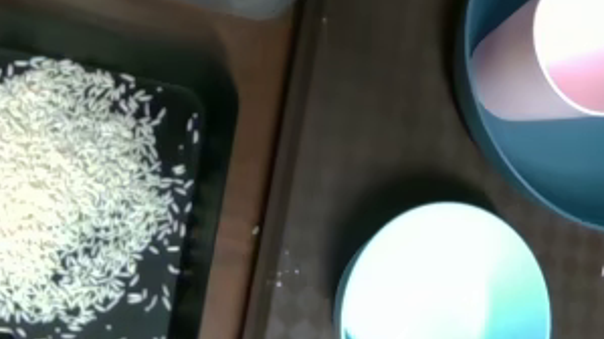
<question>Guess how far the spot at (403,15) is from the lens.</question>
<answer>About 39.8 cm.</answer>
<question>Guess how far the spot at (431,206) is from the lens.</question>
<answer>About 33.8 cm.</answer>
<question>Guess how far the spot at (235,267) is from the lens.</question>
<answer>About 35.5 cm.</answer>
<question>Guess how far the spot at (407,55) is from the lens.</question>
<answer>About 39.6 cm.</answer>
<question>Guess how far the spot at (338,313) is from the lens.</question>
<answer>About 34.0 cm.</answer>
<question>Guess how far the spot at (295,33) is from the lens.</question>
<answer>About 37.8 cm.</answer>
